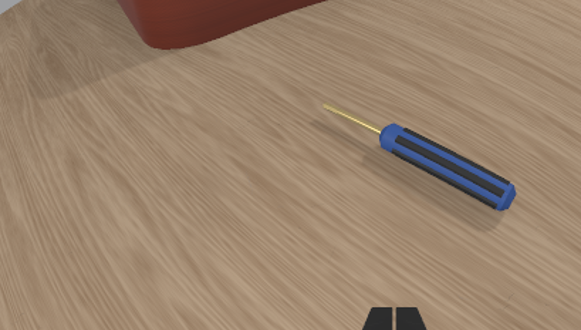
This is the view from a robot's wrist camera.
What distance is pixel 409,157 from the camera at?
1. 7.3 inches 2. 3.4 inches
1
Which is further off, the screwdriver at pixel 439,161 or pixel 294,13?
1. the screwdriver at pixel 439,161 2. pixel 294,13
2
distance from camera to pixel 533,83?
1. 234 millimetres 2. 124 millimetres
1
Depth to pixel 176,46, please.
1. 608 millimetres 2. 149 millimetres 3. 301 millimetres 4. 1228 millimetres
3
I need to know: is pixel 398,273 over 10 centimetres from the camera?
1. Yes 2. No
1
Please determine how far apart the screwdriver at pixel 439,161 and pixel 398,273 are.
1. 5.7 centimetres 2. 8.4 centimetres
1
